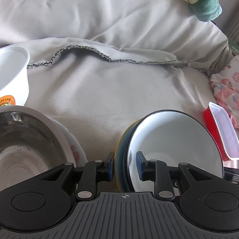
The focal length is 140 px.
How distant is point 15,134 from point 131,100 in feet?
0.74

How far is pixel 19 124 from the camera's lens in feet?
0.48

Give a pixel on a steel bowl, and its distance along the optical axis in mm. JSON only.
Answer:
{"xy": [14, 147], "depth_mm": 153}

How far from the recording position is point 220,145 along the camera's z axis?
26.1 centimetres

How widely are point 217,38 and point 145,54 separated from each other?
47.4 centimetres

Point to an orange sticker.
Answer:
[3,101]

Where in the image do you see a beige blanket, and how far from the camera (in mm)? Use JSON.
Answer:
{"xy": [115, 88], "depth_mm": 296}

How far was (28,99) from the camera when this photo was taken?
213 millimetres

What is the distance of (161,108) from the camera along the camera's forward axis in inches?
11.98

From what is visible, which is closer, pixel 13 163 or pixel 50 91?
pixel 13 163

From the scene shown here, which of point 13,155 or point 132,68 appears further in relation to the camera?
point 132,68

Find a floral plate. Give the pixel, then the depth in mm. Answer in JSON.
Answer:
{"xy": [74, 147], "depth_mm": 143}

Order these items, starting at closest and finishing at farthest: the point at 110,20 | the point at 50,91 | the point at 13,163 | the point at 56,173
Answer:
the point at 56,173 → the point at 13,163 → the point at 50,91 → the point at 110,20

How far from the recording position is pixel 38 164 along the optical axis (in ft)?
0.52

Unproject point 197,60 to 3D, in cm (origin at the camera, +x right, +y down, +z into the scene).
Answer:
(39.6, -30.3, 57.6)

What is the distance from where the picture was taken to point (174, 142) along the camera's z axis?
185mm

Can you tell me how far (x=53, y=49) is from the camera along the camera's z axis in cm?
31.2

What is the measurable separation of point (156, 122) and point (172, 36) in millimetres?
456

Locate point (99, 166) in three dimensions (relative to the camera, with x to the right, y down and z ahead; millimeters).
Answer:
(-15, 34, 97)

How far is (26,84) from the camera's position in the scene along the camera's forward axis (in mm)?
174

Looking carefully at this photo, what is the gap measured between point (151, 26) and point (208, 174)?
48.4 centimetres
